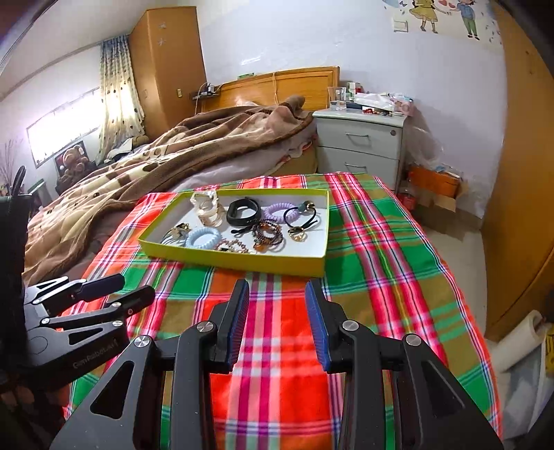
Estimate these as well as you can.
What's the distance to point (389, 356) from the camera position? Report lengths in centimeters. Around 6.3 cm.
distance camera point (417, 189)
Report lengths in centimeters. It's about 89.4 cm away.
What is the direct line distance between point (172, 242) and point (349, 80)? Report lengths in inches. Looks like 52.6 in.
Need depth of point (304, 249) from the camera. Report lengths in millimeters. Maybe 271 mm.
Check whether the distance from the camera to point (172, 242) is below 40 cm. yep
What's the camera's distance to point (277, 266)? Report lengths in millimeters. Looks like 235 mm.
